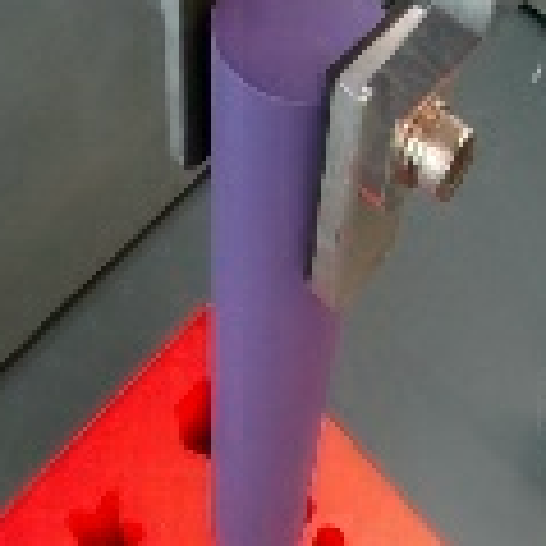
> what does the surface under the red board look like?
it's a plain, dark grey surface.
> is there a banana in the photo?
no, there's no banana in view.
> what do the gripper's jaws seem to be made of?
they look like they're made of metal.
> So how far away from us is the point at (268, 16) in this picture (inches)?
5.4
> Estimate the extra distance from the camera to the point at (282, 484) compared with the round peg seen at (277, 250). (Unit: inches)
2.3
